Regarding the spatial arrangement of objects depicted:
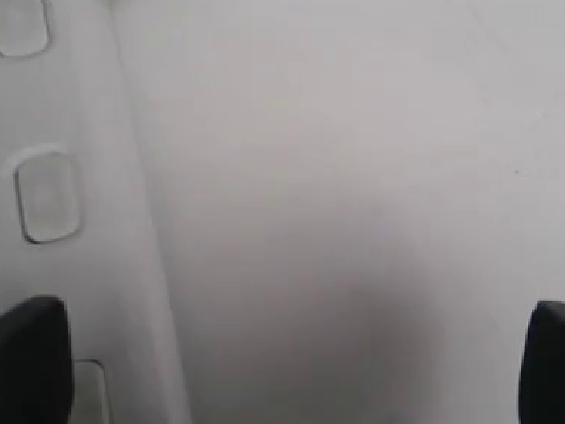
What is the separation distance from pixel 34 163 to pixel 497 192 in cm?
10.4

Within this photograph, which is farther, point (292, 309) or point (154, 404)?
point (292, 309)

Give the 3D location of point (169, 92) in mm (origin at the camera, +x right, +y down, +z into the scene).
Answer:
(-28, -30, 181)

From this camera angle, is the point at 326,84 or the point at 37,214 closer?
the point at 37,214

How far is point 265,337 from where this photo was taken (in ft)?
0.536

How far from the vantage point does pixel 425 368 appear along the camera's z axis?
0.161m

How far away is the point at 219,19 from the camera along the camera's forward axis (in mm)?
187

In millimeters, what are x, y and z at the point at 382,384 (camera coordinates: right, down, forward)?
(22, 38, 160)

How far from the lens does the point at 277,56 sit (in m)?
0.183

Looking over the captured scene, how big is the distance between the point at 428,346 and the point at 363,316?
0.051ft

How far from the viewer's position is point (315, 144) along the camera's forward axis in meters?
0.176

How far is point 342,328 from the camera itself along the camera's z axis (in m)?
0.164

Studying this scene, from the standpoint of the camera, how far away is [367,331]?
0.163m

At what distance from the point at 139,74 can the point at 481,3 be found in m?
0.089

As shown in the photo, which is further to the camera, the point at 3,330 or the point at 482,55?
the point at 482,55

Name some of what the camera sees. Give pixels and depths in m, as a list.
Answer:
- partly covered switch (92, 415): 0.135 m

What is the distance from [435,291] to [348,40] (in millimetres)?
67

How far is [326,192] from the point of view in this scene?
0.173 m
